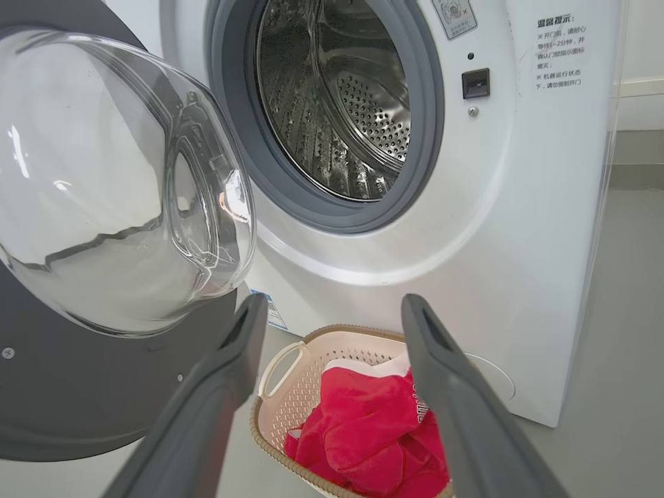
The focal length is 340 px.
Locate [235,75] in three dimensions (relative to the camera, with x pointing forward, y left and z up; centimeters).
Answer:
(46.3, 13.4, 24.1)

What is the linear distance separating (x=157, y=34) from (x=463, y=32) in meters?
0.389

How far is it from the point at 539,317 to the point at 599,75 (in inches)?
9.21

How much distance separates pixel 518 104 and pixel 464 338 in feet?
0.933

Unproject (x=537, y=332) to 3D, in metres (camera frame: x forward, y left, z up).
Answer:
(0.372, -0.223, -0.091)

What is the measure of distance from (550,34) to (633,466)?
49.8 cm

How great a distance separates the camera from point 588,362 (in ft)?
1.746

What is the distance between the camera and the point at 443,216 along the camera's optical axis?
0.379 meters

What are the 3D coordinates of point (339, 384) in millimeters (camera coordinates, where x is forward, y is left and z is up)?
(457, -10, -183)

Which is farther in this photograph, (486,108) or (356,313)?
(356,313)

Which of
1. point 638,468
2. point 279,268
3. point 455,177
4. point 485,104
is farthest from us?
point 279,268

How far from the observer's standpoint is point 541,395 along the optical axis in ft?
1.378

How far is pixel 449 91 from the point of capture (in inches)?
11.96

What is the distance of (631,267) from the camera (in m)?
0.668

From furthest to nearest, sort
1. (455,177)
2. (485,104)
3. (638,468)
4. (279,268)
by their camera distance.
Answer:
(279,268) > (638,468) > (455,177) > (485,104)

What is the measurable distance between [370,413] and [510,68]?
0.385 meters

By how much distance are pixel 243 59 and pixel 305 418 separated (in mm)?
538

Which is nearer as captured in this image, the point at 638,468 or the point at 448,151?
the point at 448,151

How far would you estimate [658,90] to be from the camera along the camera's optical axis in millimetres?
806

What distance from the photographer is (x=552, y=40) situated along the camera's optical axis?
9.09 inches

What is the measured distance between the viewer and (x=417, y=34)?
0.952 feet

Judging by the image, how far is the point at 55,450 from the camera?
231mm
